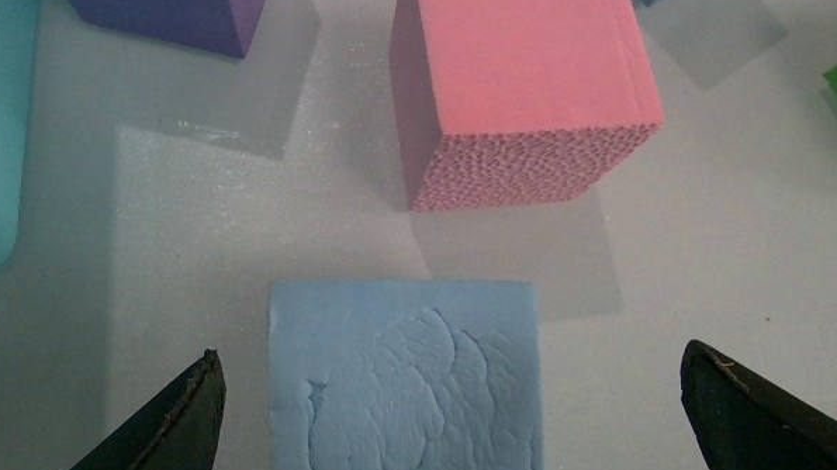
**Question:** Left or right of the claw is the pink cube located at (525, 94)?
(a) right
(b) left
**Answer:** a

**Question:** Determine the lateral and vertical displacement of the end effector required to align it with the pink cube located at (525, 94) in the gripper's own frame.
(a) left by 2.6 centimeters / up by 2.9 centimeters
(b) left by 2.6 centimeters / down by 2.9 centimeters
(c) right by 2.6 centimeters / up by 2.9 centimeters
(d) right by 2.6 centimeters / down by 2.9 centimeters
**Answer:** c

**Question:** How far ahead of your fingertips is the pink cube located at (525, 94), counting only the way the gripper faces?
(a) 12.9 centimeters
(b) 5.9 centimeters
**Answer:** b

